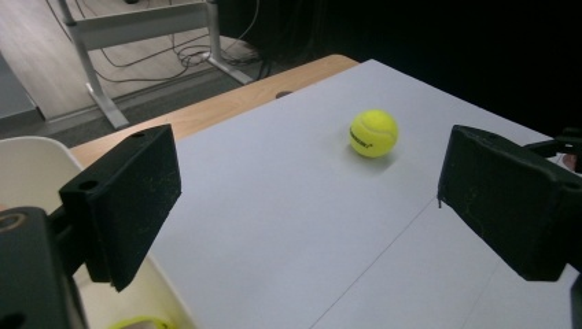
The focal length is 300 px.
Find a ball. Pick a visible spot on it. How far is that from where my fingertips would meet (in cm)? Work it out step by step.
Where the fingertips would meet: pixel (303, 151), depth ≈ 10.8 cm
Ball: pixel (374, 132), depth ≈ 39.0 cm
Forward = object depth − fingertip depth = 39.0 − 10.8 = 28.2 cm
Right of the fingertips ≈ 10.4 cm
Down from the fingertips ≈ -3.8 cm
Total distance = √(forward² + right² + down²) = √(28.2² + 10.4² + (-3.8)²) = 30.3 cm
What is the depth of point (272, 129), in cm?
46.0
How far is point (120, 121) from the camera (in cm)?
147.4
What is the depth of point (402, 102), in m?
0.56
